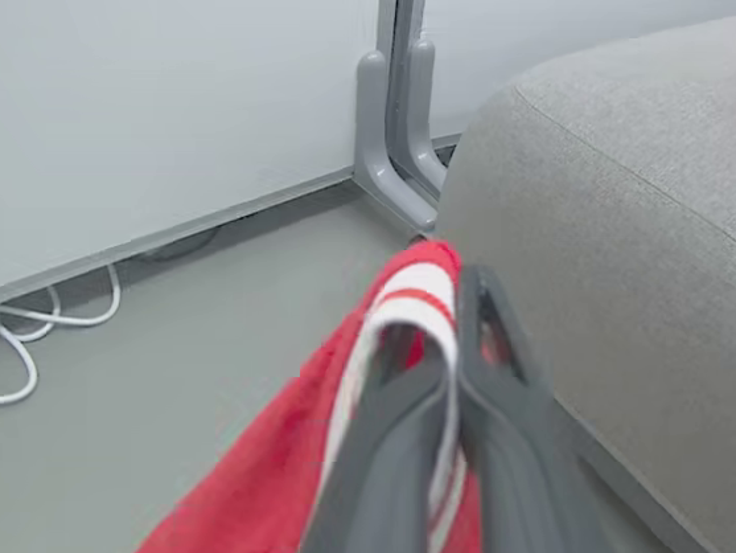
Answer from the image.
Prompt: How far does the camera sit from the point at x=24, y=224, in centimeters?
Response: 67.8 centimeters

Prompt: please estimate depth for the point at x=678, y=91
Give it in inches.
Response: 19.5 inches

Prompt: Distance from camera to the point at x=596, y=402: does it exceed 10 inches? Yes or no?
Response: Yes

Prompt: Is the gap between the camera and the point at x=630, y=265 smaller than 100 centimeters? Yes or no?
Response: Yes

